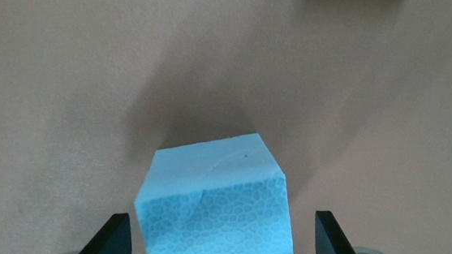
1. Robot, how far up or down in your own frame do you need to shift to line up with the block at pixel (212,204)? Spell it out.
one inch up
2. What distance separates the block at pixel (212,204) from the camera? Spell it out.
five inches
